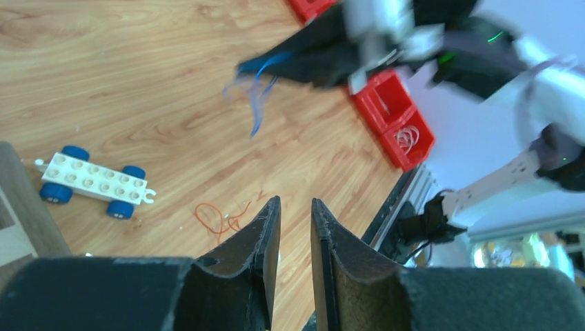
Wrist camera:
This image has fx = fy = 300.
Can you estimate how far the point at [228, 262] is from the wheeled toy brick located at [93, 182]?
About 327 mm.
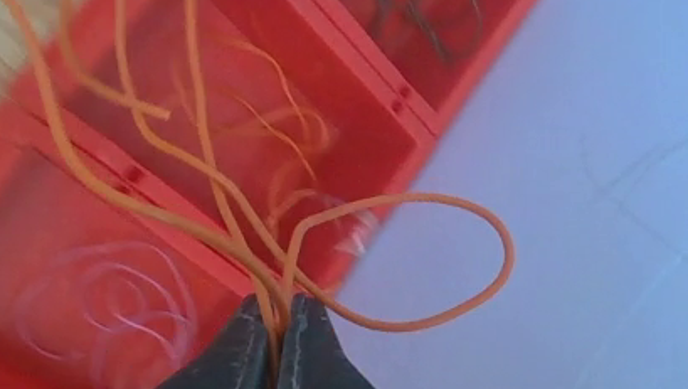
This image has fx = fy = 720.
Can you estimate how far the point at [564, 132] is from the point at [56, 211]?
About 258 mm.
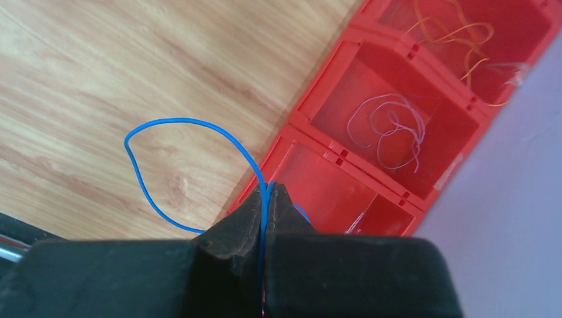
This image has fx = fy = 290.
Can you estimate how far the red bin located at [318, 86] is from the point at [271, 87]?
About 58 mm.
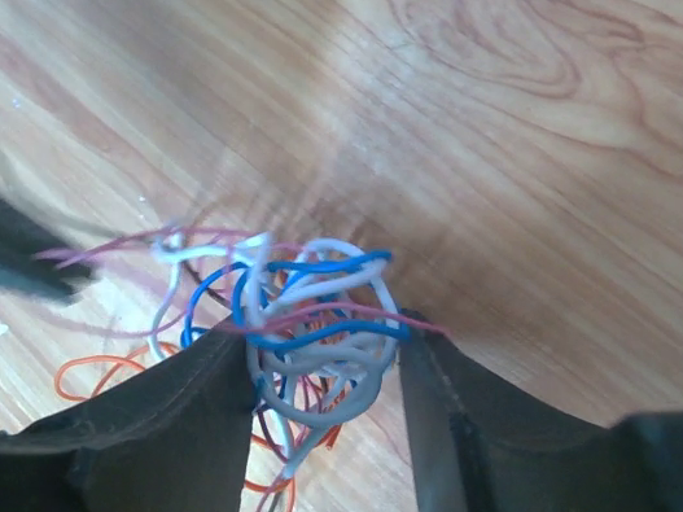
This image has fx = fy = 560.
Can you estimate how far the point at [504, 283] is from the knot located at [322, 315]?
About 45 mm.
